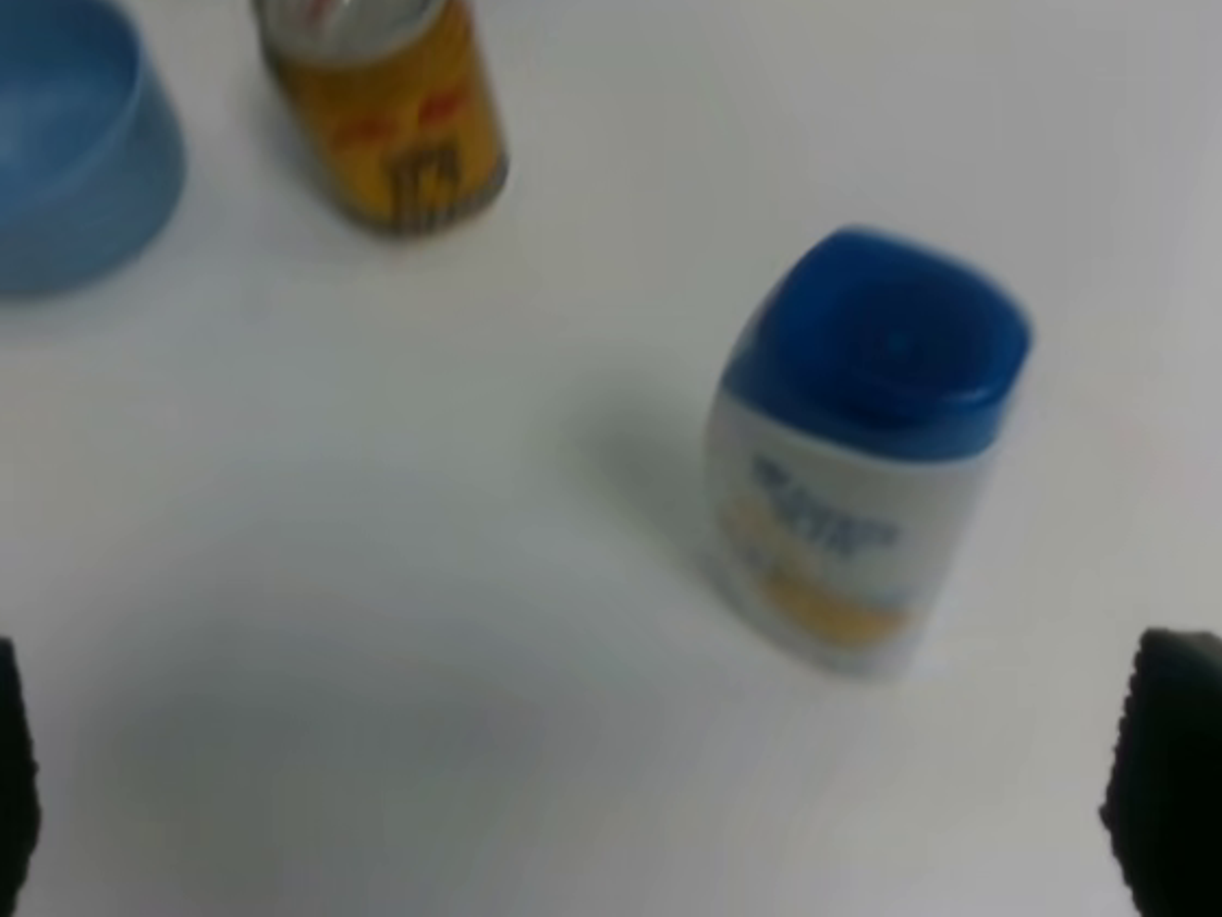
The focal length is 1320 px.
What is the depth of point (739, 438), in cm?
27.3
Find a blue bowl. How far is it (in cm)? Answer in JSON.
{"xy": [14, 131], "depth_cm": 49.1}
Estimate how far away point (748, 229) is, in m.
0.45
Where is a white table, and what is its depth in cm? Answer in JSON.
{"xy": [408, 593], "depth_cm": 38.8}
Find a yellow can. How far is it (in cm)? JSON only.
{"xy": [380, 72], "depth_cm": 38.5}
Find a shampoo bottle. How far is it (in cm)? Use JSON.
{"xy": [863, 447], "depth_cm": 23.9}
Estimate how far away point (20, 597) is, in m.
0.40
